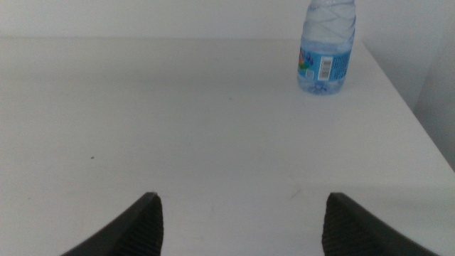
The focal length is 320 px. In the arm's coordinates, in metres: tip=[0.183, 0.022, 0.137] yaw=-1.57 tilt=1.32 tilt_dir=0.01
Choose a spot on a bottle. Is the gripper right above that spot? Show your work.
Bottle: pixel (329, 25)
Spot straight below the gripper: below the picture
Offset right in the picture ≈ 0.114 m
Offset up in the picture ≈ 0.311 m
Picture right, in the arm's axes = (cos(yaw), sin(yaw)) = (cos(-1.57), sin(-1.57)) = (0.001, -1.000)
Picture up, in the arm's axes = (-sin(yaw), cos(yaw)) = (1.000, 0.001)
Move = offset right · picture right + offset up · picture up = 0.114 · (0.001, -1.000) + 0.311 · (1.000, 0.001) = (0.311, -0.114) m
New position = tip + move = (0.183, 0.022) + (0.311, -0.114) = (0.494, -0.092) m
Distance to move = √(0.311² + (-0.114)²) = 0.331 m
Lined up (within 0.02 m)? 0.331 ≥ 0.02, so no
